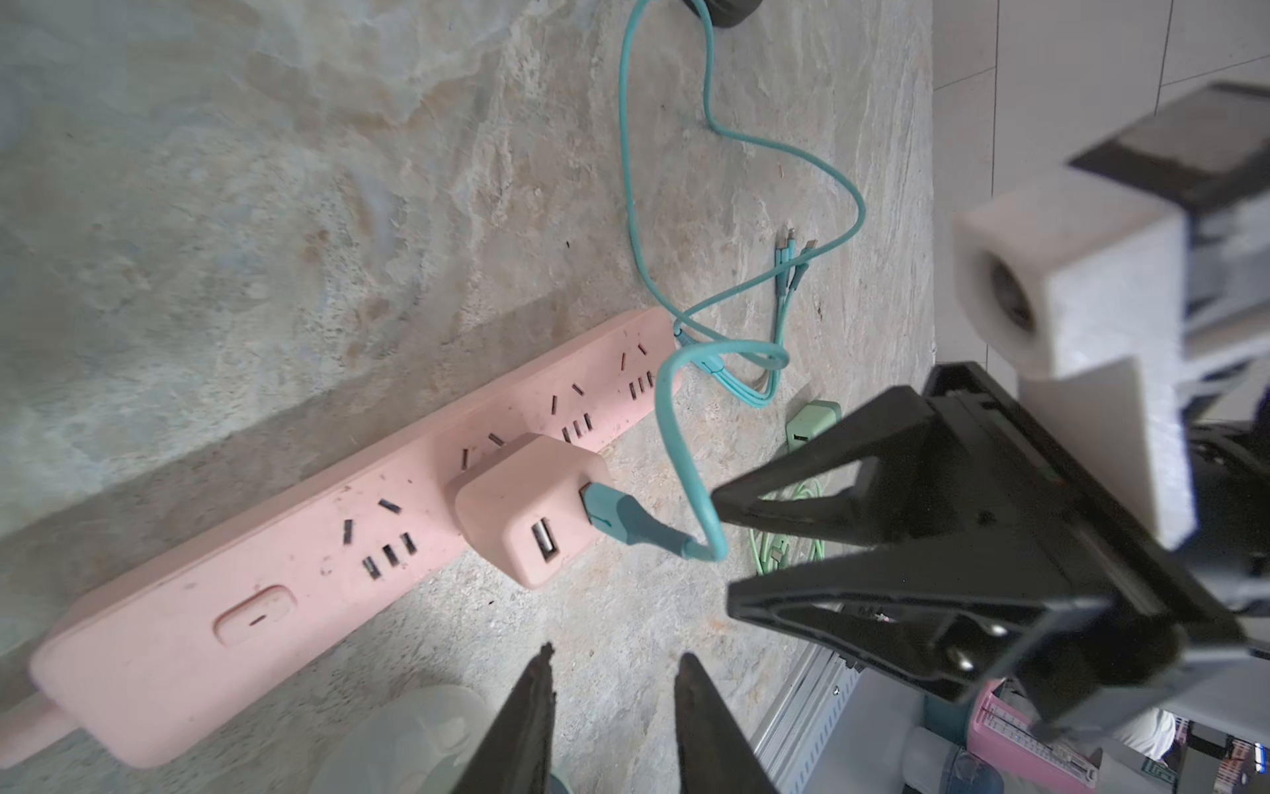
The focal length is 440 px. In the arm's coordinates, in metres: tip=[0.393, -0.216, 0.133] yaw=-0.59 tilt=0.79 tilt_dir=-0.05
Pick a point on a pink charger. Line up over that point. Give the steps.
Pink charger: at (523, 508)
Spot straight below the gripper: (504, 584)
Error right in the picture: about 0.004 m
Error up in the picture: about 0.022 m
Picture right, in the arm's axes = (cos(yaw), sin(yaw)) = (cos(-0.59), sin(-0.59)) = (0.831, -0.556)
Picture up, in the arm's axes = (-sin(yaw), cos(yaw)) = (0.556, 0.831)
Move = error right * picture right + error up * picture up = 0.004 * (0.831, -0.556) + 0.022 * (0.556, 0.831) = (0.016, 0.016) m
Goal = tip + move = (0.393, -0.216) + (0.016, 0.016) = (0.409, -0.200) m
Length of the move = sqrt(0.016^2 + 0.016^2) = 0.023 m
Already lined up (within 0.02 m)? 0.023 >= 0.02, so no
